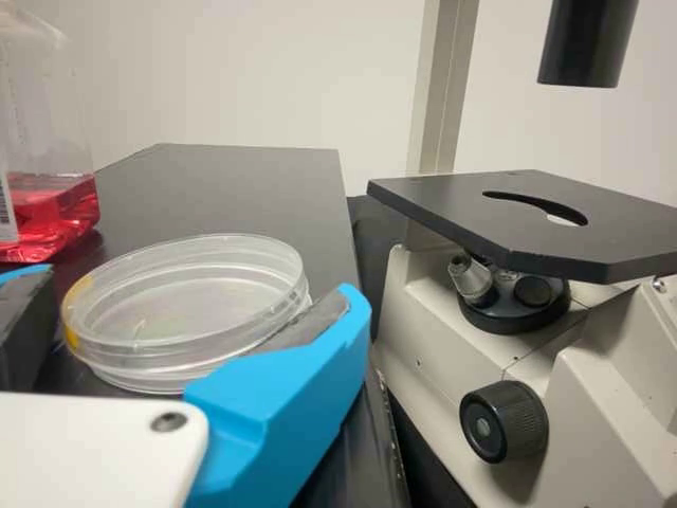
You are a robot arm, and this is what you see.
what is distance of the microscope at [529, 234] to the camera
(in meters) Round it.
0.28 m.

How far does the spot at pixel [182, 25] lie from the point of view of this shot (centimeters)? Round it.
98 cm.

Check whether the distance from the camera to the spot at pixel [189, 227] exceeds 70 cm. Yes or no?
No.

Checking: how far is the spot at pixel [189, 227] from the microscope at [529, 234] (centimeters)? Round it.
24 cm.

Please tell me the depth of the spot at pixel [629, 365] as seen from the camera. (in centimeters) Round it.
26 cm.

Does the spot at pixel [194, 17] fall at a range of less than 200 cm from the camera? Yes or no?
Yes.

